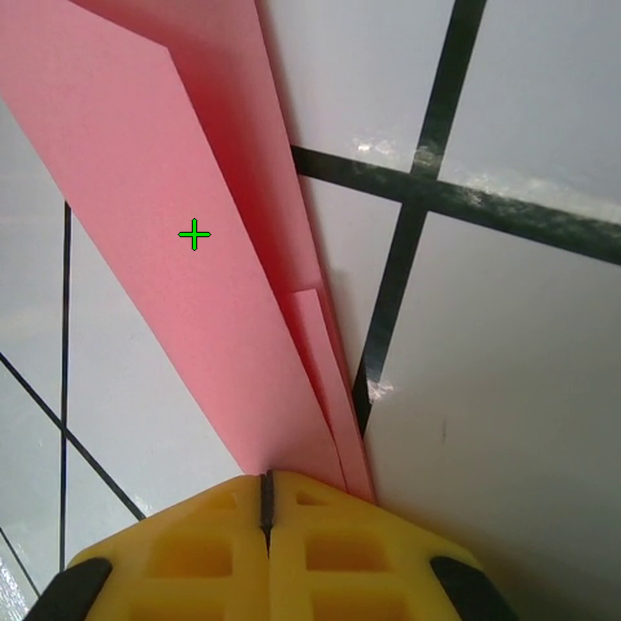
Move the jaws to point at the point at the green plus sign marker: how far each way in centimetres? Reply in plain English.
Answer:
For a straight-on approach to the point at the green plus sign marker, shift the end effector 1.3 centimeters to the left and 4.6 centimeters up.
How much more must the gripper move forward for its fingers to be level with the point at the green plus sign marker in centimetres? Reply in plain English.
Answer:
Along where the gripper points, the separation between its tips and the point at the green plus sign marker is 1.7 centimeters.
